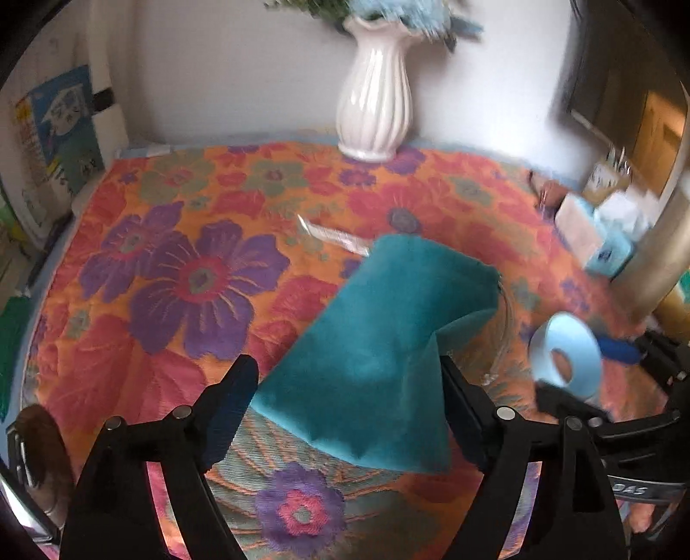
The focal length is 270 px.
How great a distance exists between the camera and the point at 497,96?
0.31 metres

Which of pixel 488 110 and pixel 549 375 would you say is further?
pixel 488 110

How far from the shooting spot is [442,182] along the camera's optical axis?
0.26 m

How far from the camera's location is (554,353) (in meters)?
0.14

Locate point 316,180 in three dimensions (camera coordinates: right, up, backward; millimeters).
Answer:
(-23, 98, -229)

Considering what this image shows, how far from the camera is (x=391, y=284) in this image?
0.15 meters

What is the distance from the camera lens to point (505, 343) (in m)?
0.14

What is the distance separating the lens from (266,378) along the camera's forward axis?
11.6cm

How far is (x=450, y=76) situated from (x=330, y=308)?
1.337 feet

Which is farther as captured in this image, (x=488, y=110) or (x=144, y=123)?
(x=488, y=110)

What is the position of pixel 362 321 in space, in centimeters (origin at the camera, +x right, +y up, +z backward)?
(1.1, -1.8, -13.8)

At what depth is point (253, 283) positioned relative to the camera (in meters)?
0.15

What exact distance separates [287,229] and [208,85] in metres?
0.26

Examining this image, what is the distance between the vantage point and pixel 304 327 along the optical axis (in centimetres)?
13.8

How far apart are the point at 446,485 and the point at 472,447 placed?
5.1 centimetres

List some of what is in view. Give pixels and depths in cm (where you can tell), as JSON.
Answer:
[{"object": "teal drawstring pouch", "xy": [380, 345], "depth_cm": 12.9}, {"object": "tan post", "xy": [660, 259]}, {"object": "floral tablecloth", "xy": [194, 276], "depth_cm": 14.9}]

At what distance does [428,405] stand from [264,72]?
1.259 feet
